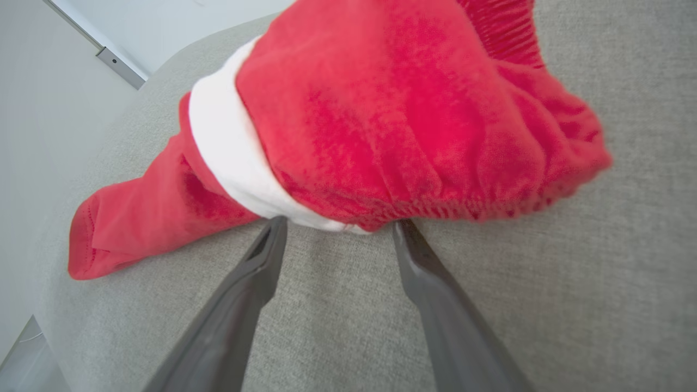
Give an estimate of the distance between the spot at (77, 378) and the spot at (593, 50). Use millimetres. approx. 363 millimetres
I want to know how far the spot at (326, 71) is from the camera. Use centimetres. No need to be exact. approx. 7 centimetres
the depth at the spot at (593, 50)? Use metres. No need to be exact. approx. 0.11 metres
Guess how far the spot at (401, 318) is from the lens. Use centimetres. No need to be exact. approx. 10 centimetres
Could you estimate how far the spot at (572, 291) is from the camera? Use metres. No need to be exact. approx. 0.08 metres
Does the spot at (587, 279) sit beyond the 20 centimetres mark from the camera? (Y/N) N
